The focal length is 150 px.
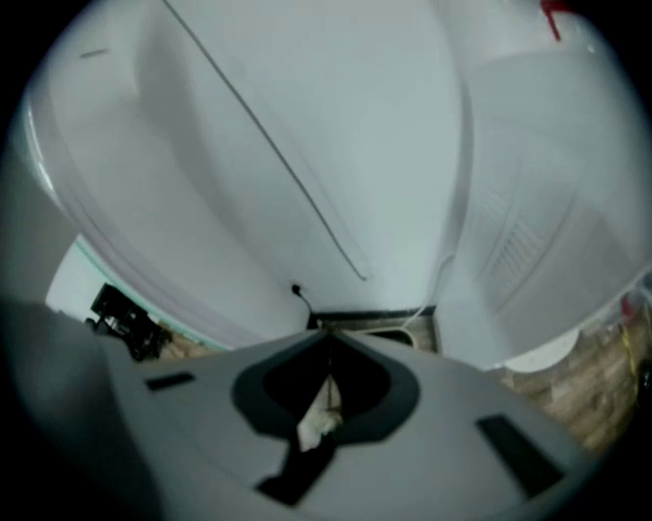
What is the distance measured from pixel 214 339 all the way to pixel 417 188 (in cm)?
61.8

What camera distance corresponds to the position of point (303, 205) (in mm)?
346

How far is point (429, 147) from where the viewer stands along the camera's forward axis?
0.207 m

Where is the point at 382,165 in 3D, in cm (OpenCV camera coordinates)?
(10.3, -17.2, 25.3)

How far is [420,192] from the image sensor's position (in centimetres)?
27.4

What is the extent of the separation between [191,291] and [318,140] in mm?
455

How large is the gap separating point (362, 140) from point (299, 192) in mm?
169

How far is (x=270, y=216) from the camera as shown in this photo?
384 millimetres

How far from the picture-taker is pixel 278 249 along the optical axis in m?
0.462

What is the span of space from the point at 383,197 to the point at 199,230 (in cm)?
48.8

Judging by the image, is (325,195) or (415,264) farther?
(415,264)

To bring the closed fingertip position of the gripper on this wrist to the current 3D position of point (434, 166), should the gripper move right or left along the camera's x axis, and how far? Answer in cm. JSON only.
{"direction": "right", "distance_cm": 20.7}

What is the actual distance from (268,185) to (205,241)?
25.0 centimetres

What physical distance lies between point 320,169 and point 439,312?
2.176 feet

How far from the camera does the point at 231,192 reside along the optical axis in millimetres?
346

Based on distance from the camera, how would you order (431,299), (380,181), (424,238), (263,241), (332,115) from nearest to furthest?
(332,115) → (380,181) → (424,238) → (263,241) → (431,299)

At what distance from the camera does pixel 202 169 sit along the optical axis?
11.87 inches

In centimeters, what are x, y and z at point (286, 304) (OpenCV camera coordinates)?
(-16.7, 19.5, 60.4)

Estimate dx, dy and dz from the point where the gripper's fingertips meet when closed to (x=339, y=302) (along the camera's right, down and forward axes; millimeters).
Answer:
(58, 137, 521)

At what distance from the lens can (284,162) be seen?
0.279 meters

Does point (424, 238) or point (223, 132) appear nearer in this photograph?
point (223, 132)

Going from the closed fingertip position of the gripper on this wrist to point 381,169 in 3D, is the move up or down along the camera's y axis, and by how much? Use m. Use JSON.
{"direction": "up", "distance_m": 0.220}

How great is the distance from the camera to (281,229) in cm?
40.8

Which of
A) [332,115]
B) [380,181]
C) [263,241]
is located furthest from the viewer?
[263,241]

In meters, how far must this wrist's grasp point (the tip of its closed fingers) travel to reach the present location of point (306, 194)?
0.296

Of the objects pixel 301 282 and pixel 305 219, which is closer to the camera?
pixel 305 219

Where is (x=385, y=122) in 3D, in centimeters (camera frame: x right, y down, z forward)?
(9.6, -22.4, 19.7)
